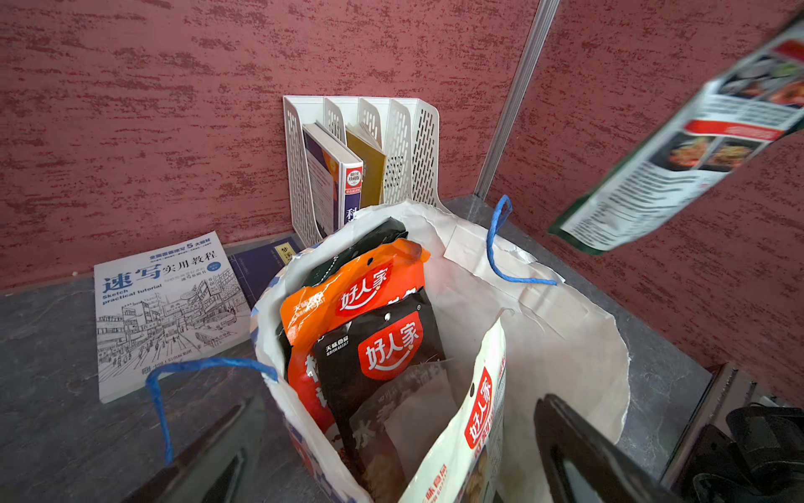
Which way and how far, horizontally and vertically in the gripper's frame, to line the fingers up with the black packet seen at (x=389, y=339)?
left: 0.011 meters, down: 0.143 meters
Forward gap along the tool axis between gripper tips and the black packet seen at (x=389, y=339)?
about 0.181 meters
